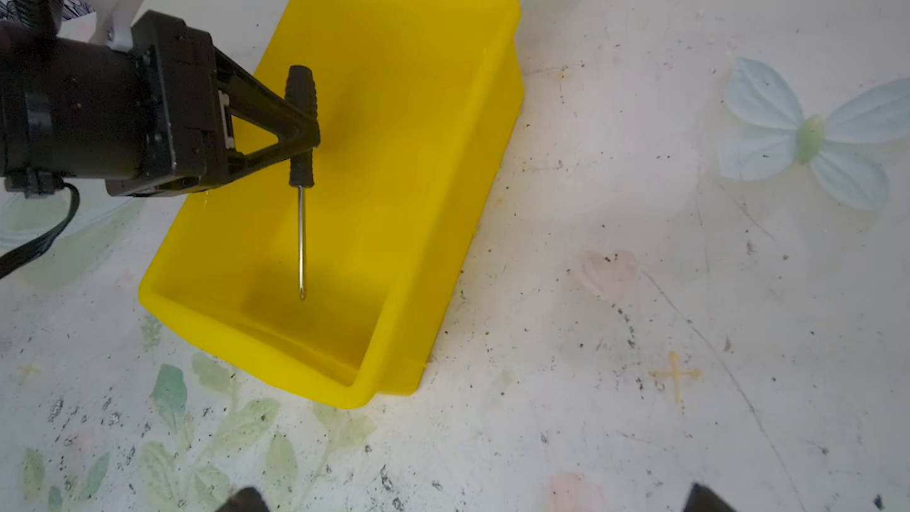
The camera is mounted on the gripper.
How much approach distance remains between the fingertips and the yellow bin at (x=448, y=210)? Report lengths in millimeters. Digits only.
161
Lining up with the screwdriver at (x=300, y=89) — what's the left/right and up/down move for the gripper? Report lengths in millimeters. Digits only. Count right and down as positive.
-109, -61
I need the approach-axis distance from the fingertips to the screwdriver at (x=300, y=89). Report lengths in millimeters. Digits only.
233
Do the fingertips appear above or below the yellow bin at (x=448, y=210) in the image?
below
